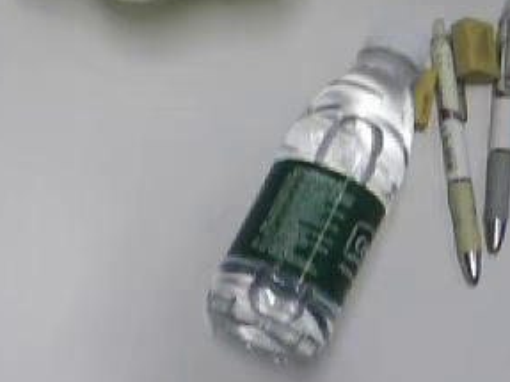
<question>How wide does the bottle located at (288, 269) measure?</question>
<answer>I'd put it at 5.5 cm.</answer>
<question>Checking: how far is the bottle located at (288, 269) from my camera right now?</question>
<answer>37.6 cm.</answer>
